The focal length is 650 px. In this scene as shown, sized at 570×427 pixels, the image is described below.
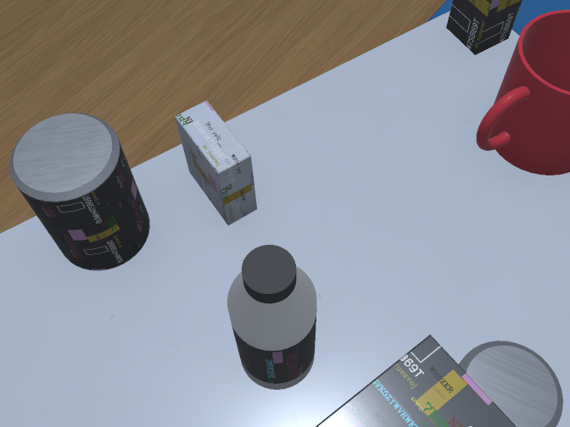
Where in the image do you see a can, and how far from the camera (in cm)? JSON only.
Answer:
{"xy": [81, 190], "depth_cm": 42.0}

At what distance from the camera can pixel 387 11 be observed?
1581mm

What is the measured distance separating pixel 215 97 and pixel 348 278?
1022 millimetres

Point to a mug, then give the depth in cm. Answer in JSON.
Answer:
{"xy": [551, 113], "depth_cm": 48.6}

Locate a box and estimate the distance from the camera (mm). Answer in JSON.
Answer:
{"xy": [217, 162], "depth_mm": 468}

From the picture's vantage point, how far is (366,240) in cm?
51.8

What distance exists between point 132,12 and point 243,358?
1361 millimetres

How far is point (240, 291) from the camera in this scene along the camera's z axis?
1.224ft

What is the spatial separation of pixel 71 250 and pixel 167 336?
0.315ft

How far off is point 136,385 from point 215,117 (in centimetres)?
20.5

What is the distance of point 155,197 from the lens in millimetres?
544

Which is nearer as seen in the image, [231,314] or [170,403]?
[231,314]

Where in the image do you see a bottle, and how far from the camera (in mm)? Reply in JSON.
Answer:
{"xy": [273, 318], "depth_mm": 366}

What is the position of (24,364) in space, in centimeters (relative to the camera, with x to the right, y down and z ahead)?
(-19.0, 11.1, 47.2)

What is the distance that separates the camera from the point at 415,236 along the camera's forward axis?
51.9 cm

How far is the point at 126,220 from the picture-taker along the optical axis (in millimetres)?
474

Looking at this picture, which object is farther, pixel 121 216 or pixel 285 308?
pixel 121 216

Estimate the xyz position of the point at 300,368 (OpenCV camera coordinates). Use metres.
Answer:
(0.011, 0.105, 0.436)

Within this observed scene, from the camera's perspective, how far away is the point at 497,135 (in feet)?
1.759

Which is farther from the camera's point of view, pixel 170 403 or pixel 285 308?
pixel 170 403

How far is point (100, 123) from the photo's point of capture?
446mm
